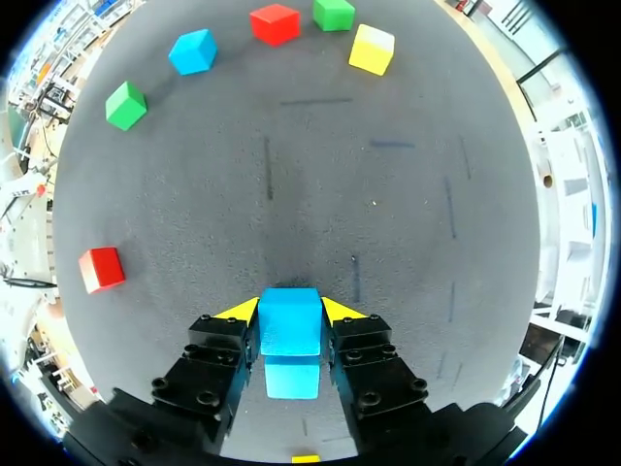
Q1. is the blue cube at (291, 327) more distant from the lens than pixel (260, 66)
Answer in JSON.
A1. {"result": false}

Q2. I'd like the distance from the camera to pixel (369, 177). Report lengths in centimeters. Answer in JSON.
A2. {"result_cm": 12.0}

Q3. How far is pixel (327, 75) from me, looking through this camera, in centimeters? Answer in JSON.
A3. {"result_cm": 12.2}

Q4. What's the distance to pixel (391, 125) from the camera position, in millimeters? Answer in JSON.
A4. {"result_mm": 120}

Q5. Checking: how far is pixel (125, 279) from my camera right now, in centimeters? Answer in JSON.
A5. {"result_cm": 12.1}

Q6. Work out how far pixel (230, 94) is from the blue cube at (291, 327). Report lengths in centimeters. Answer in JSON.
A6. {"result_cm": 15.6}

